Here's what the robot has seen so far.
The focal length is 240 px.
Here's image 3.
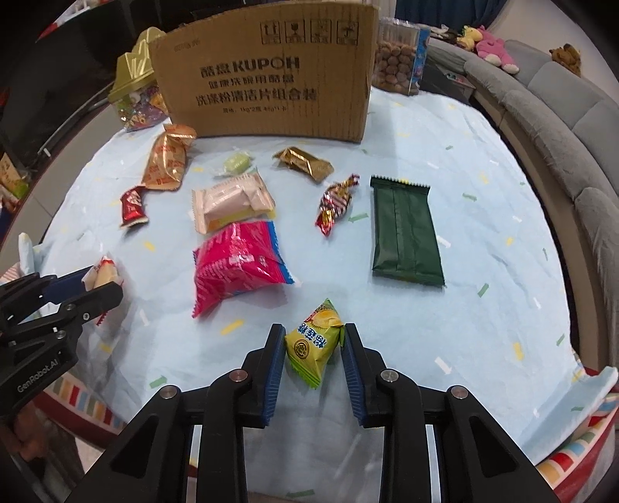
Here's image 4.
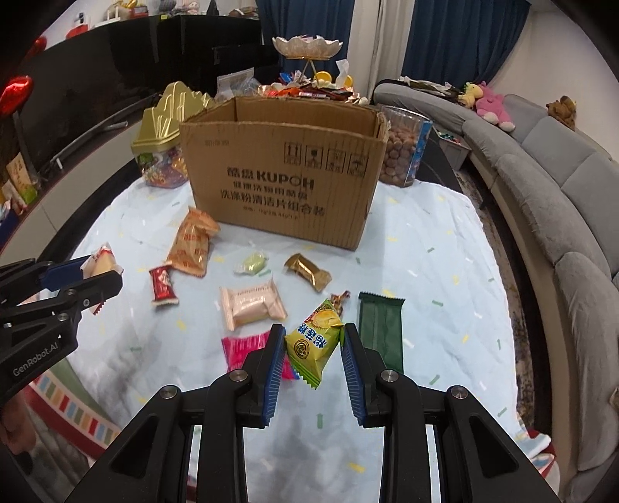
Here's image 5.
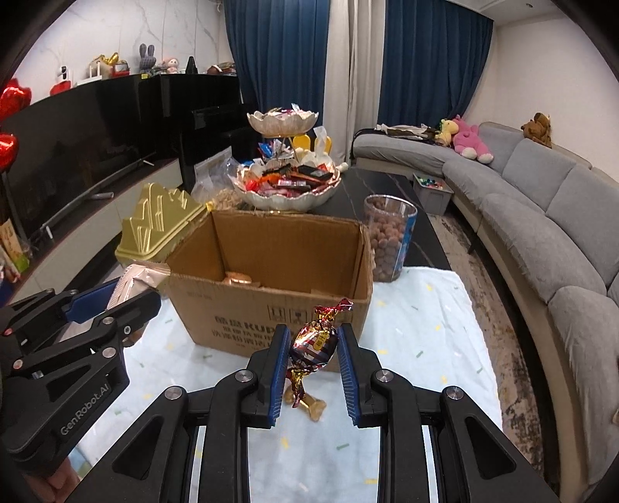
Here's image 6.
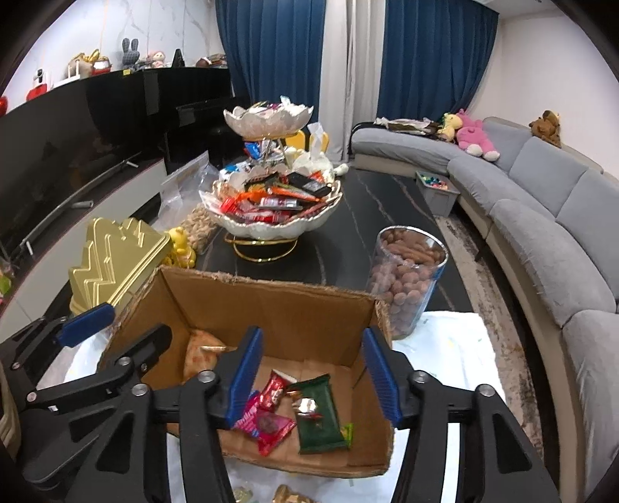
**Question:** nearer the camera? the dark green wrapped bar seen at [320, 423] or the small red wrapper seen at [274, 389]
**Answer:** The dark green wrapped bar.

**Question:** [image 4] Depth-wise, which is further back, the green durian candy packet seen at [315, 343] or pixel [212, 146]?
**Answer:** Pixel [212, 146].

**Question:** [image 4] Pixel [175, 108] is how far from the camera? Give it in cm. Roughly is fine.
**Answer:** Approx. 32 centimetres.

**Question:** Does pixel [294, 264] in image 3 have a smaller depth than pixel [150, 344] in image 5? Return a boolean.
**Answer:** True

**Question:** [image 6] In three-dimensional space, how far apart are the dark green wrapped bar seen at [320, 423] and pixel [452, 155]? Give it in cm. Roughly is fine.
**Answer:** Approx. 189 centimetres.

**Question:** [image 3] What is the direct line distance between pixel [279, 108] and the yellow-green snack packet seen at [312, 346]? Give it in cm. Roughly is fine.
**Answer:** Approx. 22 centimetres.

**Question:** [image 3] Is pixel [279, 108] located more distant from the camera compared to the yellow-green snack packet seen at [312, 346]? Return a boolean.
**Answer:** True

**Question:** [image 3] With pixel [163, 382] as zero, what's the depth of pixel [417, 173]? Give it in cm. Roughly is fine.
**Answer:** Approx. 8 centimetres.

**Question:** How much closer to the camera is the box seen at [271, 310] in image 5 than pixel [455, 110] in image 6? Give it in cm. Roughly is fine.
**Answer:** 154 centimetres.

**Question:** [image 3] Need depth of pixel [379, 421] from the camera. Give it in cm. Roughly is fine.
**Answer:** Approx. 6 centimetres.

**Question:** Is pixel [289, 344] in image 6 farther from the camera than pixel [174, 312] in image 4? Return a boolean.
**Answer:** True

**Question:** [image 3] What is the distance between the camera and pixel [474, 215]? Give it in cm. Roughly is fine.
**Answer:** Approx. 18 centimetres.

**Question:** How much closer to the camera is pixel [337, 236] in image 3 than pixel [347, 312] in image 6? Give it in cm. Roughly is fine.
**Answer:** 5 centimetres.

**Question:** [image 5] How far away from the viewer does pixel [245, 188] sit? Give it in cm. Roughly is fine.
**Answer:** Approx. 53 centimetres.

